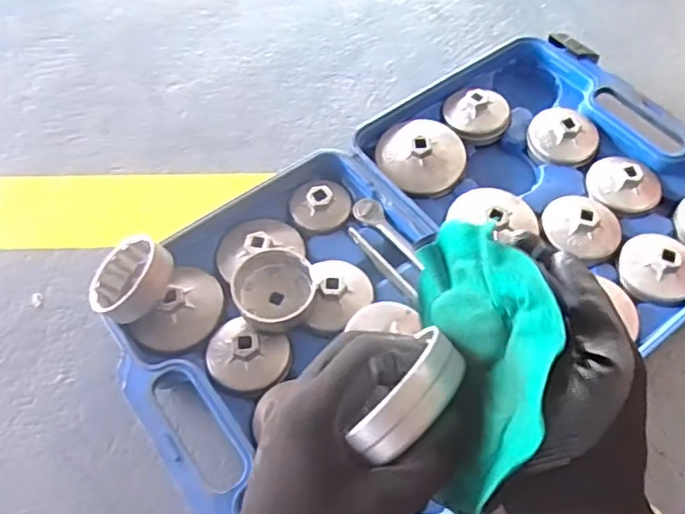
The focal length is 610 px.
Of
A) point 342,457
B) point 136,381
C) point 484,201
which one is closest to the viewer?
point 342,457

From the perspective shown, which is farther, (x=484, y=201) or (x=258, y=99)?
(x=258, y=99)

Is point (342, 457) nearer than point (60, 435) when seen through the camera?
Yes

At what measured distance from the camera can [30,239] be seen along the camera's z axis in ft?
2.205

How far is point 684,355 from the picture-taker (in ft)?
1.945

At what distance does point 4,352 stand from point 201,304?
208 mm

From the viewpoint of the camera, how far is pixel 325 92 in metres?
0.793

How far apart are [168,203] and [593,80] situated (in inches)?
20.68

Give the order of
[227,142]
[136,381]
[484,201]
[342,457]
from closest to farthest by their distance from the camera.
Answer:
[342,457] → [136,381] → [484,201] → [227,142]

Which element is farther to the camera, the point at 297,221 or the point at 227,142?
the point at 227,142

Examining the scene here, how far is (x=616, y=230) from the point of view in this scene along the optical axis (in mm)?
633

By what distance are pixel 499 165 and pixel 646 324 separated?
236mm

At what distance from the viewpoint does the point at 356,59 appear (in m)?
0.829

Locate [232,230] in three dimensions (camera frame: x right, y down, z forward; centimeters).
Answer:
(-11.8, -2.8, 64.7)

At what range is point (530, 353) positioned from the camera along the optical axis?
0.275 metres

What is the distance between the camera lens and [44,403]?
0.581 meters

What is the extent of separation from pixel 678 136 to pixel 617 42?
22.1 cm

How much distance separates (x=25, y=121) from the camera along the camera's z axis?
77.7cm

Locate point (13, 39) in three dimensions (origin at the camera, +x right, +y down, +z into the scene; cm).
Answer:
(-46.9, -31.0, 86.3)

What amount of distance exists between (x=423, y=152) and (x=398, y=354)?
16.07 inches

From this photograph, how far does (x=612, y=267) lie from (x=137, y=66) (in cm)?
64.6

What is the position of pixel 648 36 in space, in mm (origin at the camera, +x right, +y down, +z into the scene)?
(421, -303, 833)

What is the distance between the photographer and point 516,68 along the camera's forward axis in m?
0.766
